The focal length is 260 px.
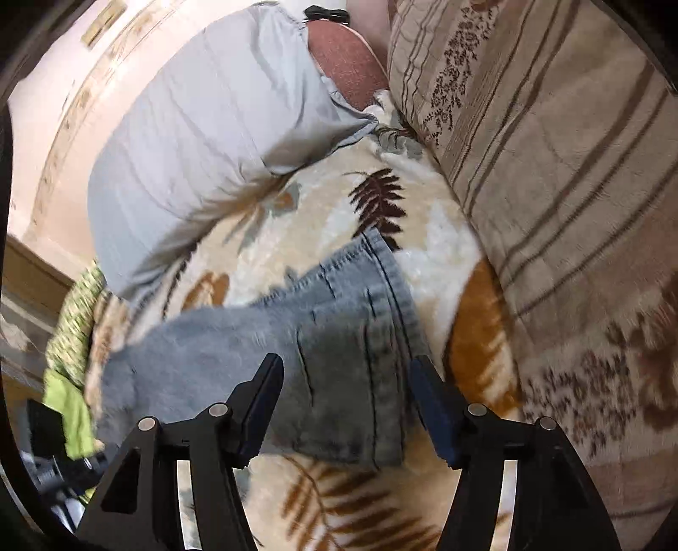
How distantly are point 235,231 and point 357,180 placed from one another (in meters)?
0.211

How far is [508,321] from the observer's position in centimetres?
16.3

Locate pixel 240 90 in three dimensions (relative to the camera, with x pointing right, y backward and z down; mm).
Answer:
(-154, -281, -300)

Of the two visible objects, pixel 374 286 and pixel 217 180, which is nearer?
pixel 374 286

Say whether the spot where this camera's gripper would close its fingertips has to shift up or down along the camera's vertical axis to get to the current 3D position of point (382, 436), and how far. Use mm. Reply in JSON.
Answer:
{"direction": "down", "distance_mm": 69}

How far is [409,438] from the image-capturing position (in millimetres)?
160

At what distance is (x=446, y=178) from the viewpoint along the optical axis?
237mm

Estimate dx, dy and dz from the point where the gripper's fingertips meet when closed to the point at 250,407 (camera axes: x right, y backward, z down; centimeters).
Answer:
(-3.5, 4.5, 0.6)

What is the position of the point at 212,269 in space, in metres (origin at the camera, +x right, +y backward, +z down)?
(-0.204, -0.370, -0.035)

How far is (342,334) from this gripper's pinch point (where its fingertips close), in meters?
0.090

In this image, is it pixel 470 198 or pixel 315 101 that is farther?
pixel 315 101

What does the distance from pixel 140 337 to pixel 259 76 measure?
0.527m

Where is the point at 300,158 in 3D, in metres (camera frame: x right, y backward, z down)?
(-0.064, -0.342, -0.194)

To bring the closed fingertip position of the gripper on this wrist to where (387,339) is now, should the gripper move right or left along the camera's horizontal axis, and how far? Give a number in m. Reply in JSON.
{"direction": "right", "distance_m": 0.033}

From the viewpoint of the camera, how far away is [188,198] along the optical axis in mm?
344

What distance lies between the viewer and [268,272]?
0.993 ft

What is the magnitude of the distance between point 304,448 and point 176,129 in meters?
0.480

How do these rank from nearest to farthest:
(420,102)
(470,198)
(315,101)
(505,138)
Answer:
(505,138) < (470,198) < (420,102) < (315,101)

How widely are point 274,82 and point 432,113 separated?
23.5 cm

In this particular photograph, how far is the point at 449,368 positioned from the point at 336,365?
3.59 inches

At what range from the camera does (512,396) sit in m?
0.140

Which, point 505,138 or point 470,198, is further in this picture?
point 470,198

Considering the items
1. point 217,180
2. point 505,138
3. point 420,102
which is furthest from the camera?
point 217,180

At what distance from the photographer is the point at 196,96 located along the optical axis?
0.284 meters

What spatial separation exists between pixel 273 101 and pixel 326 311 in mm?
301

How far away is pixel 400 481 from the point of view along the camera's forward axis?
14.6cm

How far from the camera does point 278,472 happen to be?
18.6cm
